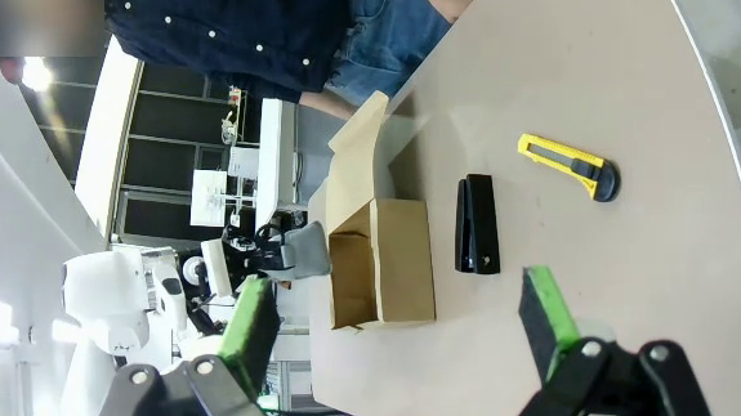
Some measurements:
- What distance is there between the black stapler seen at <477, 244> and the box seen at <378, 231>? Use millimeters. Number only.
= 174
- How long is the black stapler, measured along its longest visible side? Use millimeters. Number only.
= 118
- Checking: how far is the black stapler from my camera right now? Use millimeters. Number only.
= 521
